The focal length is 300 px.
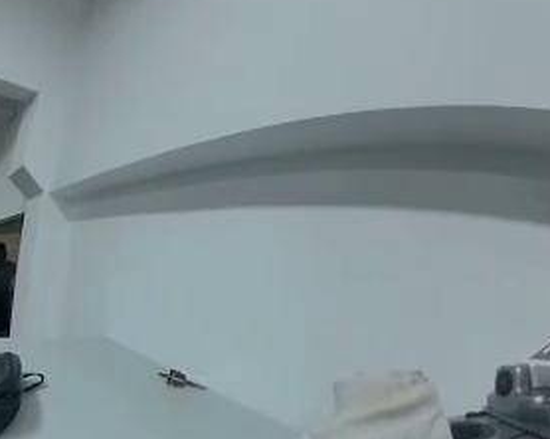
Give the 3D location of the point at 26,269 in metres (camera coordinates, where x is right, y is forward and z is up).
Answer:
(-1.482, 1.396, -0.222)

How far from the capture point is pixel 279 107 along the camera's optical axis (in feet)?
2.521

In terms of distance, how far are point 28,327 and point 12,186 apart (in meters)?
1.796

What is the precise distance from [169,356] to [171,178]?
27.04 inches

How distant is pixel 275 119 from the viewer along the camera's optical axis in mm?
762

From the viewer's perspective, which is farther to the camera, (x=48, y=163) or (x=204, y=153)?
(x=48, y=163)

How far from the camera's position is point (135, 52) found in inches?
50.18

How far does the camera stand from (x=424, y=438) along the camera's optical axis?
145 mm

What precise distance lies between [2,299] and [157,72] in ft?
6.931

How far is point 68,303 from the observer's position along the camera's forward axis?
4.471 feet

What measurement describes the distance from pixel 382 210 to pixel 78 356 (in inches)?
40.11

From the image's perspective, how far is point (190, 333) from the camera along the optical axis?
2.966 ft

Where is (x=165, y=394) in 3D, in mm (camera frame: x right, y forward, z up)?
(-282, 682, -475)

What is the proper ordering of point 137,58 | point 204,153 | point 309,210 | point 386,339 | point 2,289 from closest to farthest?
point 386,339
point 309,210
point 204,153
point 137,58
point 2,289

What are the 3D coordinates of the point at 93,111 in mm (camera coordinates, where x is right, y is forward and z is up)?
(-852, 1358, 600)

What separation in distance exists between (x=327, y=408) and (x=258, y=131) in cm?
70.7

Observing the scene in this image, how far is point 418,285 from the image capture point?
26.28 inches

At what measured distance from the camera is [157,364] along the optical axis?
3.001 feet

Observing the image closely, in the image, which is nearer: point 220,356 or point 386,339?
point 386,339

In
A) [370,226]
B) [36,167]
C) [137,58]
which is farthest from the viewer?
[36,167]

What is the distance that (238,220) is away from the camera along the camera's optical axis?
941 mm

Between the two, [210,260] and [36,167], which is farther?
[36,167]

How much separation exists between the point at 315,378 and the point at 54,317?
159.7 cm
